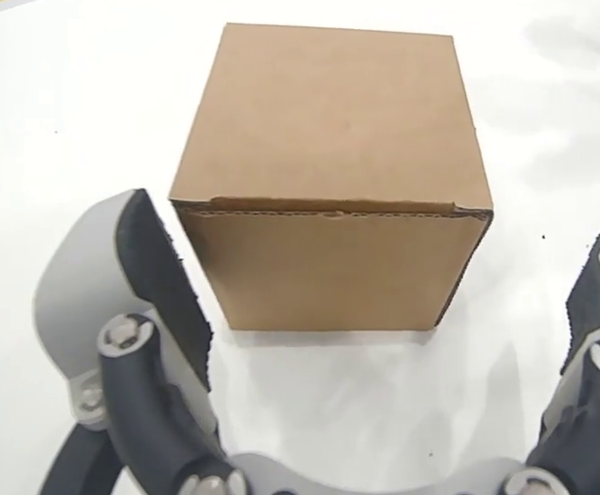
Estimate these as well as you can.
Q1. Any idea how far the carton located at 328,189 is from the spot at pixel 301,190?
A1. 7 millimeters

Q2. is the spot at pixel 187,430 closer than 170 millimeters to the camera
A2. Yes

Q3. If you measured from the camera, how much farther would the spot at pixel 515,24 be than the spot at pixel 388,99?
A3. 159 millimeters

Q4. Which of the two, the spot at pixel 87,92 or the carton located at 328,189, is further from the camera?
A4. The spot at pixel 87,92

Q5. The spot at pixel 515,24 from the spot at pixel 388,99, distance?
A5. 238 millimeters

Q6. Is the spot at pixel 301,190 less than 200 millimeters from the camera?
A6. Yes

